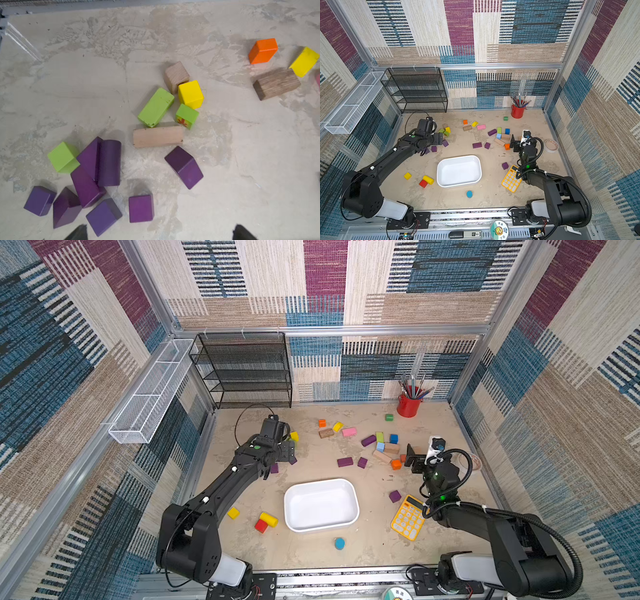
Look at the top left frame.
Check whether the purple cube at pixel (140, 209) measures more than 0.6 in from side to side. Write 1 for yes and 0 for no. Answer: 1
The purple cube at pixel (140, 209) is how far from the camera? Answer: That's 0.205 m.
